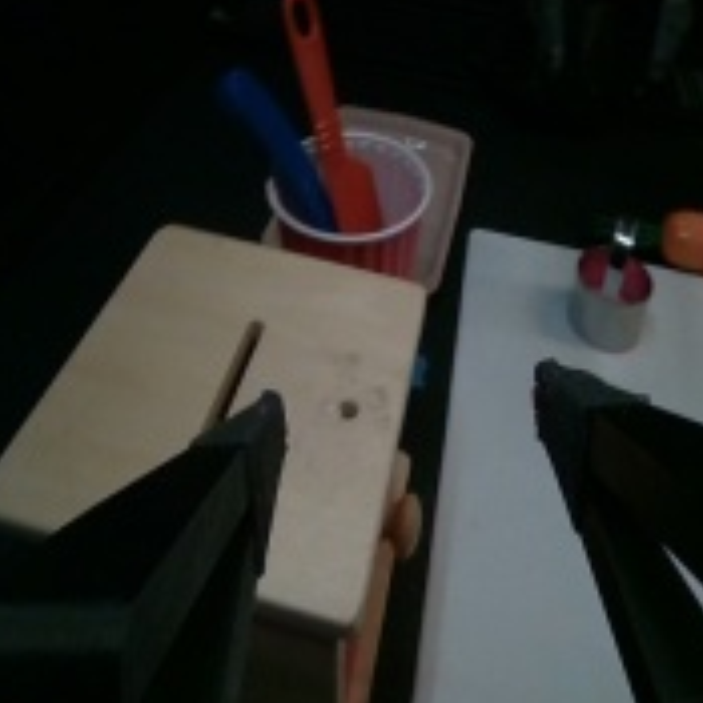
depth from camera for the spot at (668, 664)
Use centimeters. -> 10.2 cm.
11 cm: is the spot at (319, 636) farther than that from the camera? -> Yes.
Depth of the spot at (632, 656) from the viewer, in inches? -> 4.2 in.
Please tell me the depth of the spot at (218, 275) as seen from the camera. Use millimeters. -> 307 mm.
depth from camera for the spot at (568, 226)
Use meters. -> 0.555 m.
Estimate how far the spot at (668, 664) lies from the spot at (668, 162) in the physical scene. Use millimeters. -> 626 mm.
